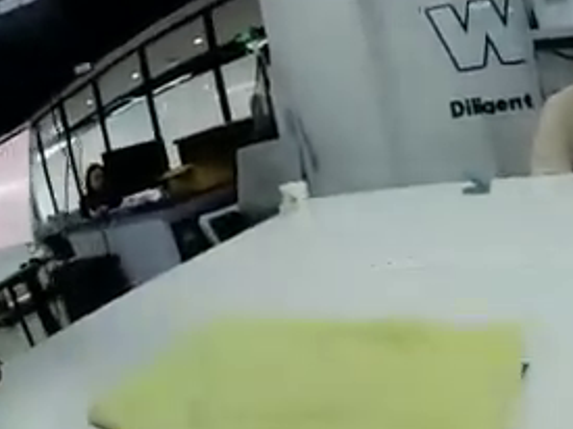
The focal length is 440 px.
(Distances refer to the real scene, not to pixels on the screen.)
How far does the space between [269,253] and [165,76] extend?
4134mm

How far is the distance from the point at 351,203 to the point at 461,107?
185.8cm

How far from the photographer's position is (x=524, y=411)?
24.7 centimetres

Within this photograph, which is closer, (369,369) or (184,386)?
(369,369)

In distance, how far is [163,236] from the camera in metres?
2.40

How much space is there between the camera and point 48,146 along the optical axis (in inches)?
227.48

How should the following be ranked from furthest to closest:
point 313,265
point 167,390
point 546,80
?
point 546,80
point 313,265
point 167,390

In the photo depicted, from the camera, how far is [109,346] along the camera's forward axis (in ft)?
1.84

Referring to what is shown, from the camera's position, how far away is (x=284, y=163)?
8.664 ft

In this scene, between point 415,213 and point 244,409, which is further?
point 415,213

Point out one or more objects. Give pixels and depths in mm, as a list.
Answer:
- garment [332, 409]: 312 mm

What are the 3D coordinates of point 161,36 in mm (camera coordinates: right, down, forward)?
(-1379, -1921, 4362)

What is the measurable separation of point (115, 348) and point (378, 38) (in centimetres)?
265.9

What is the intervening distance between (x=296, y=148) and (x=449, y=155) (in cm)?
97.9

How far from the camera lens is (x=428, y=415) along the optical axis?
273 millimetres

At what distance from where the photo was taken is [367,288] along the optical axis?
1.784 feet

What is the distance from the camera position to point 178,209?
2.40m

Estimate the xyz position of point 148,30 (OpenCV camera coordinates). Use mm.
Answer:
(-1531, -2008, 4355)
